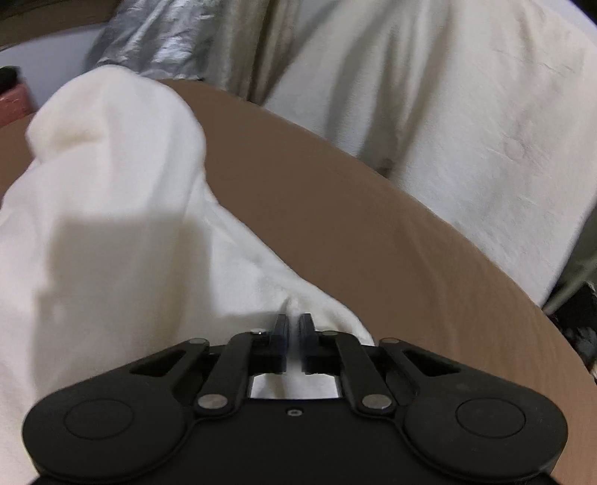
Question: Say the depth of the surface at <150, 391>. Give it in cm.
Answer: Around 5.8 cm

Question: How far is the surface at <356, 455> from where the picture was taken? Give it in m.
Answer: Around 0.044 m

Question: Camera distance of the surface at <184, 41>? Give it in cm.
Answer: Around 73.3 cm

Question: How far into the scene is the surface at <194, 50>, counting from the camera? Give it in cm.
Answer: Around 77.5 cm

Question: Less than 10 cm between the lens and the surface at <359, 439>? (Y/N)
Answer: Y

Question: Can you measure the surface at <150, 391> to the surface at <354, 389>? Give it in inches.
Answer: Around 2.1 in

